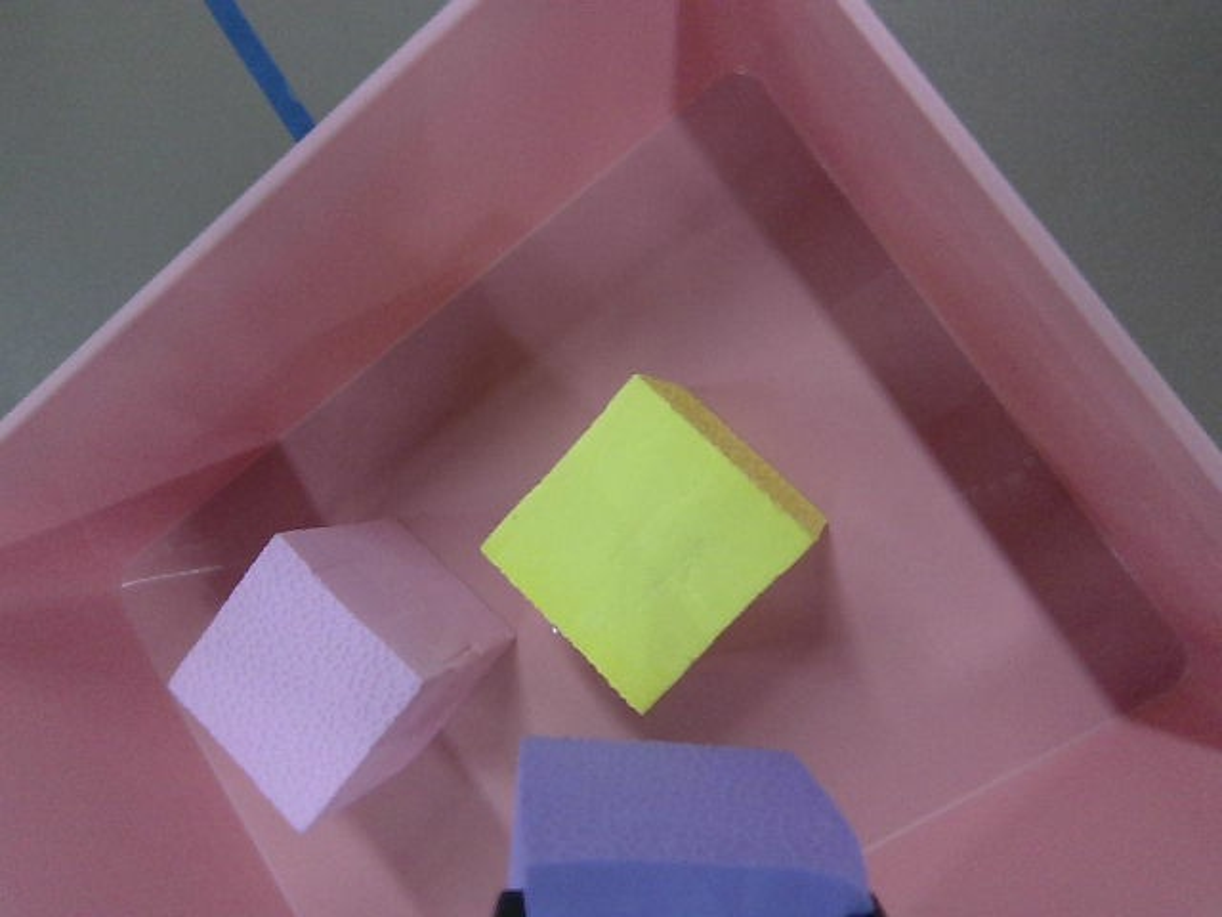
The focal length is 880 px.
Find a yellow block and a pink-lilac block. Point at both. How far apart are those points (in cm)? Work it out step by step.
Yellow block: pixel (650, 537), depth ≈ 22.0 cm
Pink-lilac block: pixel (335, 669), depth ≈ 24.2 cm
Difference in the image plane ≈ 9.4 cm
Depth difference = 24.2 - 22.0 = 2.2 cm
Total distance = √(difference in the image plane² + depth difference²) = √(9.4² + 2.2²) = 9.7 cm
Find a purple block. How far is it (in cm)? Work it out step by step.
Location: (688, 824)
Edge pixels: (514, 827), (848, 827)
Size in pixels = 848 - 514 = 334 px
Physical size ≈ 4.5 cm
Distance = focal length × physical size / size in pixels = 880 × 4.5 / 334 = 11.9 cm
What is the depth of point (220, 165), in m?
0.322
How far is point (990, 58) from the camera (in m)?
0.252
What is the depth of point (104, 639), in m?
0.327
